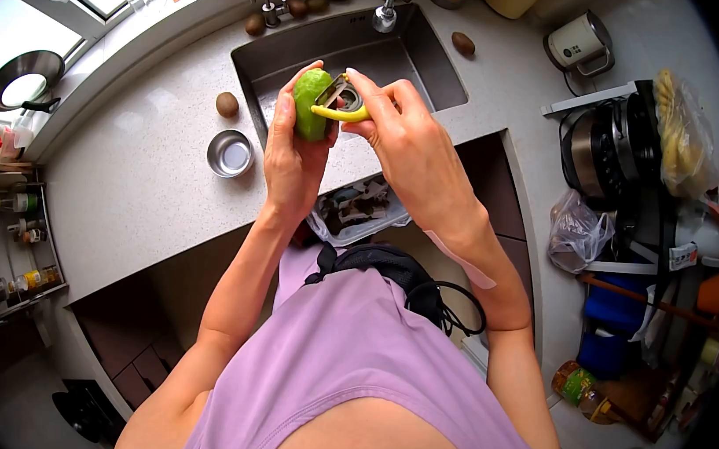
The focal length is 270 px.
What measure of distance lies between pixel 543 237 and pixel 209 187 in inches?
37.08

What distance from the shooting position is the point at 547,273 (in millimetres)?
702

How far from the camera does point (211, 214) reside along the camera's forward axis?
56.9 centimetres

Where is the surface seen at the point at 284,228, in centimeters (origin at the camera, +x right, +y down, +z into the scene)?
(-7.7, 0.4, 27.1)

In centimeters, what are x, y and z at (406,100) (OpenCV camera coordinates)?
(3.7, -9.4, 19.0)

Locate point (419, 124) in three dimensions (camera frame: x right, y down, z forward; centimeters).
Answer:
(4.4, -7.1, 18.1)

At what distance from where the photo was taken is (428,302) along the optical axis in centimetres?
43.9

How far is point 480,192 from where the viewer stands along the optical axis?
0.922 metres

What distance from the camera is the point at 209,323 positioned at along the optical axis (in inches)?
11.93

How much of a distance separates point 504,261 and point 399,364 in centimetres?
15.5

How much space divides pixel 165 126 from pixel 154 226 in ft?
0.862

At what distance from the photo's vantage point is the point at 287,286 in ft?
1.635

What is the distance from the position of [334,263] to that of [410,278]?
0.454 ft

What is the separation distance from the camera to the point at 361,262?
0.484m

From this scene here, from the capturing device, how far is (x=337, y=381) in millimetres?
215

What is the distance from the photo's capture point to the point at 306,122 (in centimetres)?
22.2

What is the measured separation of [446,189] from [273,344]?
0.741 ft

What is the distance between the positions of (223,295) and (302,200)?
0.161 meters
